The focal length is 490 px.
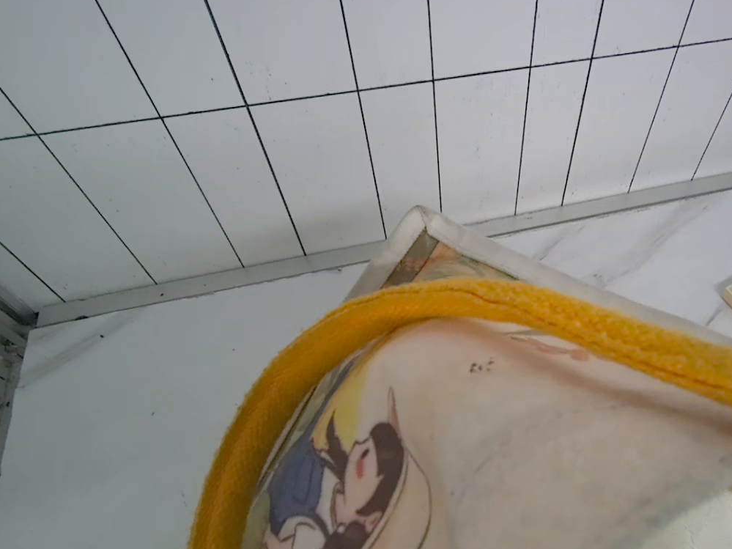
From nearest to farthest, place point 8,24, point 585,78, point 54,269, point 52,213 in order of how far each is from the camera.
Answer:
point 8,24 → point 585,78 → point 52,213 → point 54,269

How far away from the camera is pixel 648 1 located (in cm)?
35.9

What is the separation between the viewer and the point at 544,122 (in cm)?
42.4

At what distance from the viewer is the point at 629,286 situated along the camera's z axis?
40.9 cm

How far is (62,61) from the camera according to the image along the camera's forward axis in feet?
1.189

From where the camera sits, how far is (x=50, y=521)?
379mm

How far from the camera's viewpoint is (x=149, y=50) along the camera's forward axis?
36.1 cm

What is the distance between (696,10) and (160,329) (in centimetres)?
49.9

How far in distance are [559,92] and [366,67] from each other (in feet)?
0.523

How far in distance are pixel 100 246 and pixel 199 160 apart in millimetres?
117

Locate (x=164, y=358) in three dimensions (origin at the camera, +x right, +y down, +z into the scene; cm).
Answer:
(-15.7, 6.8, 44.6)

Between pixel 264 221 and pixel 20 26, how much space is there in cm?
17.9

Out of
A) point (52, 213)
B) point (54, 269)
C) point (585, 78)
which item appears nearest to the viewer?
point (585, 78)

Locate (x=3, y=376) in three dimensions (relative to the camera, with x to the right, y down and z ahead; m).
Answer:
(-0.288, 0.084, 0.480)

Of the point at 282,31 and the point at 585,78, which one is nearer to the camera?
the point at 282,31

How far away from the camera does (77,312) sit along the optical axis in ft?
1.624

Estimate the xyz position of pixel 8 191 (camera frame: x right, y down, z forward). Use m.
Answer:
(-0.240, -0.049, 0.422)

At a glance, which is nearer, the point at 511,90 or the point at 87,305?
the point at 511,90

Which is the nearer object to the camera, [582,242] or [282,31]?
[282,31]

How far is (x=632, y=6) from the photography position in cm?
36.0

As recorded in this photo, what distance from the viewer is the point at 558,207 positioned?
0.482 meters

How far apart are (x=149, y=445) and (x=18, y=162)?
0.200 m

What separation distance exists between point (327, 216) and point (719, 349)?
1.342 ft
